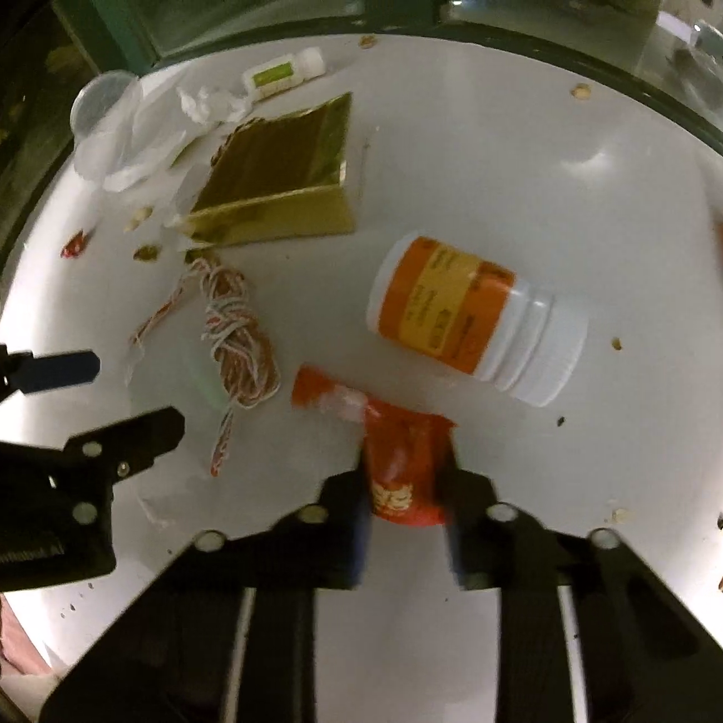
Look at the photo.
> Does the plastic bottle at [462, 310] measure less than 1.6 centimetres from side to side? Answer yes or no.
no
> If you stretched a string from the plastic bottle at [462, 310] straight to the red snack wrapper at [406, 445], how long would it be? A rough figure will do. Use a full sentence.
The estimated distance from the red snack wrapper at [406, 445] to the plastic bottle at [462, 310] is 4 centimetres.
